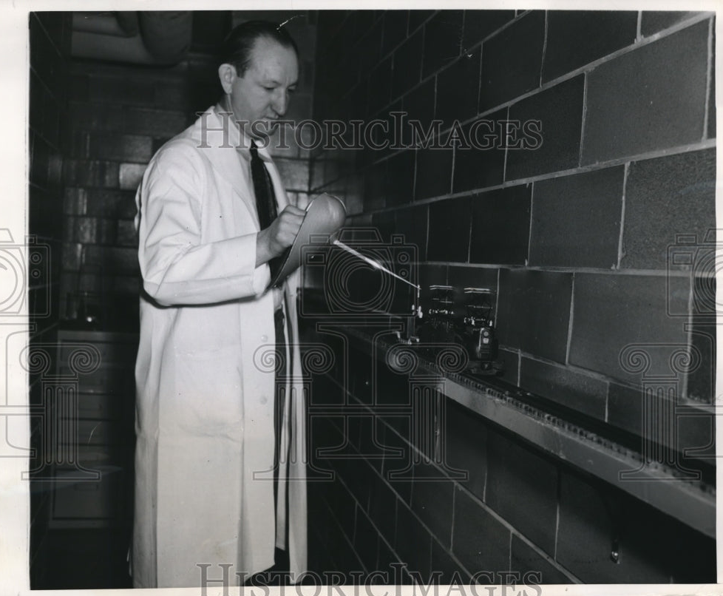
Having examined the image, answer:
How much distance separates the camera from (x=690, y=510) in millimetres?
801

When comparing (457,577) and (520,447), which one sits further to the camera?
(457,577)

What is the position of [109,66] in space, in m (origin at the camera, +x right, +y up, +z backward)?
(-1.53, 1.40, -3.71)

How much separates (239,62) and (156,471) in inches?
50.0

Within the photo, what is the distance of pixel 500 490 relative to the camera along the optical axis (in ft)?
5.21

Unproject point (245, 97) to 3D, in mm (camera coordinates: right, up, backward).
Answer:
(-364, 627, -1921)

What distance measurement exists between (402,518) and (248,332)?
0.94 meters

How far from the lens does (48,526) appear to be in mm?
3204

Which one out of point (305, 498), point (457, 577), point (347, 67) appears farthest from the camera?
point (347, 67)

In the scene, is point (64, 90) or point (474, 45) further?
point (64, 90)

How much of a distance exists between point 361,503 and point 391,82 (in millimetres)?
1835

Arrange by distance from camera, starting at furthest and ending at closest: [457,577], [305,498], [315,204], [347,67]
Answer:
[347,67], [305,498], [457,577], [315,204]

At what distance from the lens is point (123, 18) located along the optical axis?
3147mm

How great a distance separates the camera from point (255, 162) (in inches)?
85.9

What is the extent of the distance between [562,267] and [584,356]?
0.20 m

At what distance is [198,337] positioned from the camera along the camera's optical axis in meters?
1.86

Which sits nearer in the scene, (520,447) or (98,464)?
(520,447)

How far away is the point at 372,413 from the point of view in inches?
106

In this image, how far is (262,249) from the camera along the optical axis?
5.51 feet

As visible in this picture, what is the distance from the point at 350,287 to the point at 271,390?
114cm

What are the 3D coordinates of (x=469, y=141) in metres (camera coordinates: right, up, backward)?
(0.33, 0.47, -1.85)

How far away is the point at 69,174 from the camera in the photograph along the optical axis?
369 cm

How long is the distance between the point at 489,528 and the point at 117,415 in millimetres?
2364
